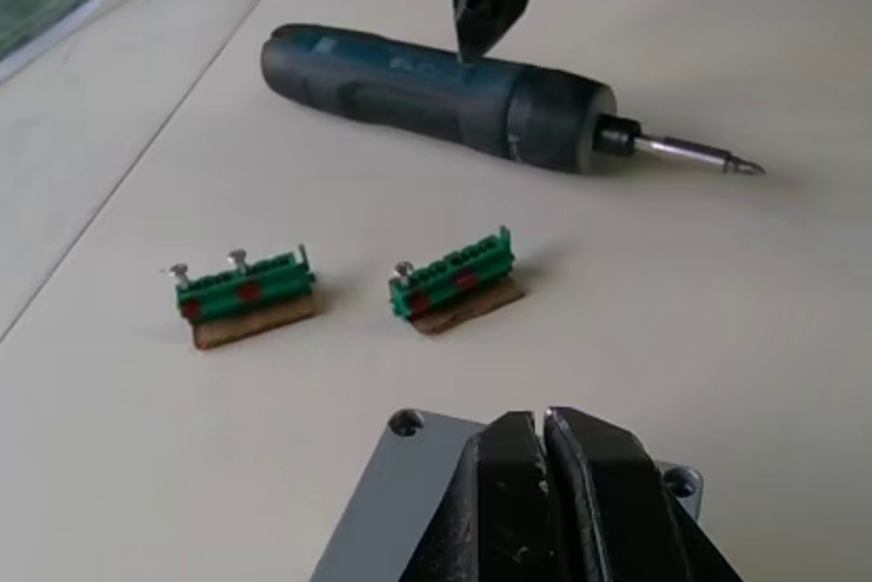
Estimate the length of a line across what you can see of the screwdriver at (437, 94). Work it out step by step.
Real size ≈ 21.9 cm
Opposite edges: (261, 55), (756, 165)
Size in pixels = √((756 - 261)² + (165 - 55)²) = 507 px
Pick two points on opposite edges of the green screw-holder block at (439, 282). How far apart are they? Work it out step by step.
Real size ≈ 4.7 cm
Opposite edges: (393, 305), (511, 249)
Size in pixels = √((511 - 393)² + (305 - 249)²) = 131 px
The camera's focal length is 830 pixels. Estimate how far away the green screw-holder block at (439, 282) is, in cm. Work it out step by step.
Distance from the camera = focal length × real size / size in pixels = 830 × 4.7 / 131 = 29.8 cm
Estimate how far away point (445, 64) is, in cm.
32.7
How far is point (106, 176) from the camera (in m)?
0.366
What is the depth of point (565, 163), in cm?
32.0
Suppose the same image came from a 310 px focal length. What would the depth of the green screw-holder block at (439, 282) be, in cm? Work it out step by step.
Distance from the camera = focal length × real size / size in pixels = 310 × 4.7 / 131 = 11.1 cm
